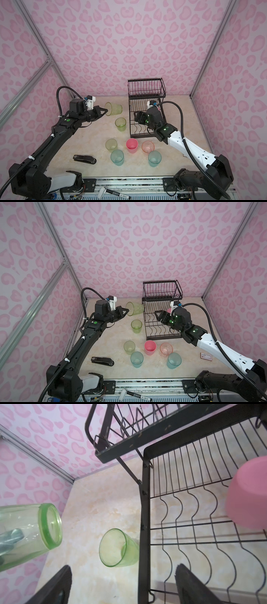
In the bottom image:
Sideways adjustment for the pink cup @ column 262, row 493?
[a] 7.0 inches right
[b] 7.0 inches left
a
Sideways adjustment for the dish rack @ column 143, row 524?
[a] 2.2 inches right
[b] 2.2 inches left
a
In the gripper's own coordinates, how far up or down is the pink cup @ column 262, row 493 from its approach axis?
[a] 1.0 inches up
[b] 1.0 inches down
a
